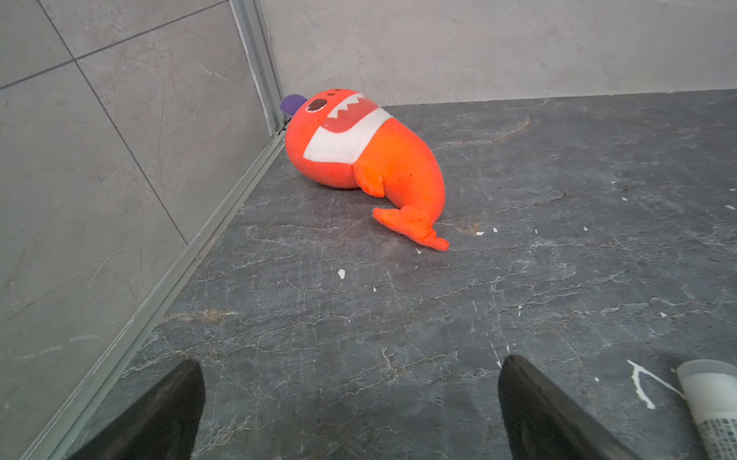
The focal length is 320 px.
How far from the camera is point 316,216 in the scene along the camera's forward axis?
0.338 meters

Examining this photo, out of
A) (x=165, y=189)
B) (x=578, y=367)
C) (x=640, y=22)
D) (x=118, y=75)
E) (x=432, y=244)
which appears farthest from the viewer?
(x=640, y=22)

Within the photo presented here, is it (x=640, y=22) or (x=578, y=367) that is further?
(x=640, y=22)

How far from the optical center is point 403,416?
20.2 centimetres

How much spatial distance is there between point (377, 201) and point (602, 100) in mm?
349

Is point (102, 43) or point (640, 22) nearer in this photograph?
point (102, 43)

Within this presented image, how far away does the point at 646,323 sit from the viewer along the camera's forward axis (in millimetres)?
225

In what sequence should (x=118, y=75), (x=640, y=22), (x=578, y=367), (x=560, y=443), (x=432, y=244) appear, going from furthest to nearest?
(x=640, y=22), (x=118, y=75), (x=432, y=244), (x=578, y=367), (x=560, y=443)

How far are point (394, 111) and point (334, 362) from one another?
1.238 feet

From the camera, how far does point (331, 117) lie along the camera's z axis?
1.005 ft

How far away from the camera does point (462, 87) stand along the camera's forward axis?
49.8cm

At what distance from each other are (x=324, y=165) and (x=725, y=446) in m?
0.297

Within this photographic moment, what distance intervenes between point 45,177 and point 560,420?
365 mm

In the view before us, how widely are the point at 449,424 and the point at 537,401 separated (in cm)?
13.2

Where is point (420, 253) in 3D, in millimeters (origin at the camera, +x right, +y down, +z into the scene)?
(45, 18, 288)

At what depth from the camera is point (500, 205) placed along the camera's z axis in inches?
12.54

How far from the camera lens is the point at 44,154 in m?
0.244

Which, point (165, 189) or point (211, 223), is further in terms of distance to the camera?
point (211, 223)

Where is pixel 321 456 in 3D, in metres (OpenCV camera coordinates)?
(-0.028, 0.121, 0.192)

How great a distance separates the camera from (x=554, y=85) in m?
0.471

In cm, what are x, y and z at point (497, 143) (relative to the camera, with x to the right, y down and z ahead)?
(15.9, -10.2, 39.5)

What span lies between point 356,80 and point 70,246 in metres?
0.433

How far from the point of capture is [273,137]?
575 millimetres
